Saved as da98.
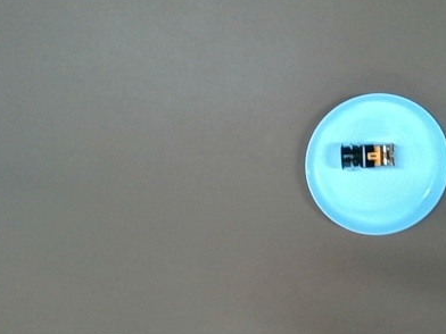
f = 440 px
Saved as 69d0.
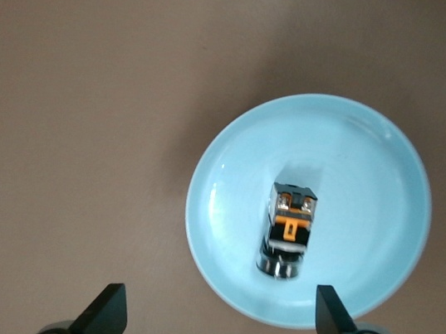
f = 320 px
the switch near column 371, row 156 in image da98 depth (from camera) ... 54 cm.
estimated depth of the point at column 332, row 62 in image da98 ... 57 cm.
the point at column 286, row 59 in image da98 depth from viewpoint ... 58 cm.
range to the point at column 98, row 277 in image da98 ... 68 cm.
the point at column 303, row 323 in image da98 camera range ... 62 cm.
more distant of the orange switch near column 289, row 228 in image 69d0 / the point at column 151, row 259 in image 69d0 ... The point at column 151, row 259 in image 69d0.
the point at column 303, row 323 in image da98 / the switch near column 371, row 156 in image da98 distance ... 26 cm.
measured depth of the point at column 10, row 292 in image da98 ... 72 cm.
